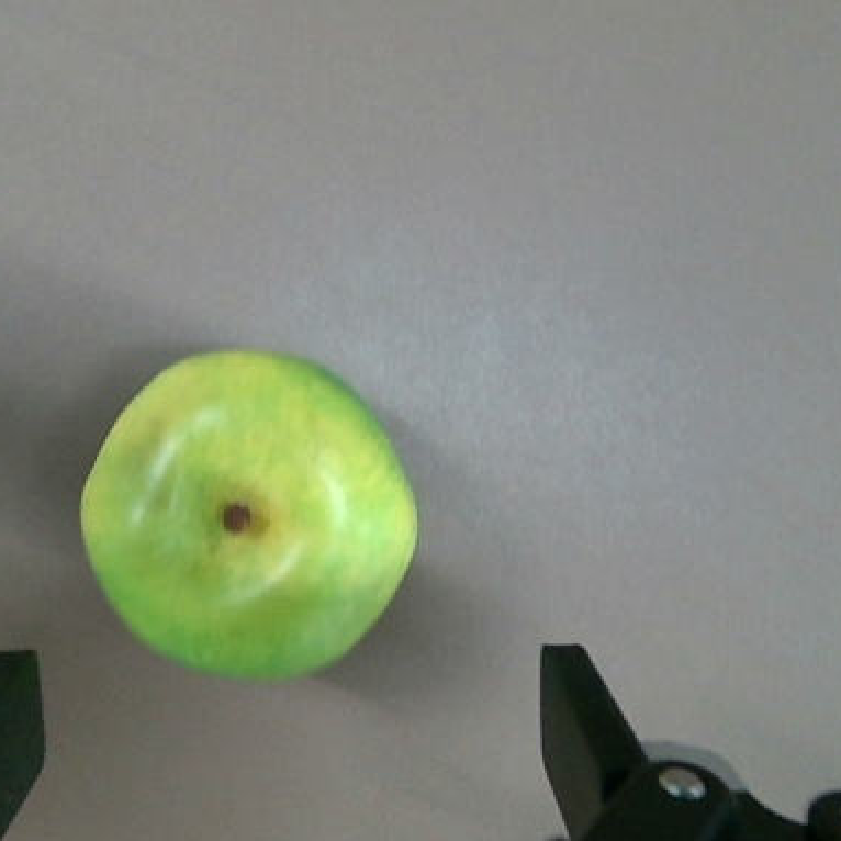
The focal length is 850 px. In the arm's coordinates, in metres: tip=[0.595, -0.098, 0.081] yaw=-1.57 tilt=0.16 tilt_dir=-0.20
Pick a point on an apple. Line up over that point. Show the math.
Apple: pixel (247, 510)
Going straight down, the gripper lands at: (293, 644)
Gap right in the image ≈ -0.009 m
Gap up in the image ≈ 0.028 m
Image right, in the arm's axes = (cos(yaw), sin(yaw)) = (cos(-1.57), sin(-1.57)) = (0.001, -1.000)
Image up, in the arm's axes = (-sin(yaw), cos(yaw)) = (1.000, 0.001)
Move = gap right × image right + gap up × image up = -0.009 × (0.001, -1.000) + 0.028 × (1.000, 0.001) = (0.028, 0.009) m
Goal = tip + move = (0.595, -0.098) + (0.028, 0.009) = (0.623, -0.089) m
Length of the move = √(0.028² + 0.009²) = 0.029 m
Already lined up (within 0.02 m)? 0.029 ≥ 0.02, so no
